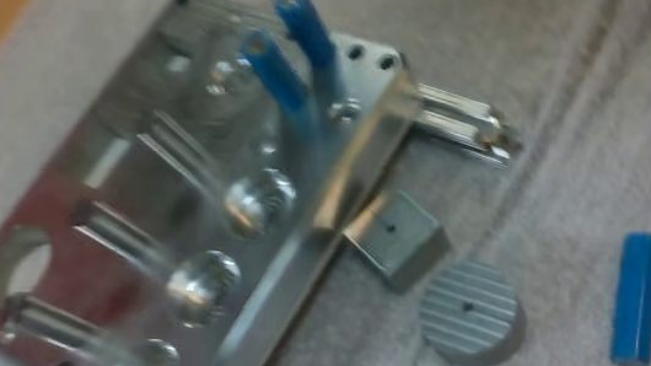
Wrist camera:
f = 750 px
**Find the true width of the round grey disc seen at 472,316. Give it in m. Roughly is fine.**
0.05 m

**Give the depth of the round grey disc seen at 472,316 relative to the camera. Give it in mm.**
365 mm

